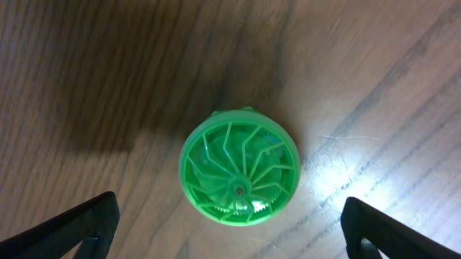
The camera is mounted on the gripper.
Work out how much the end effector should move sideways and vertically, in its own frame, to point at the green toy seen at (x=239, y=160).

Right 5 mm, up 20 mm

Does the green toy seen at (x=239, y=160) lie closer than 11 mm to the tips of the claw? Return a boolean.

False

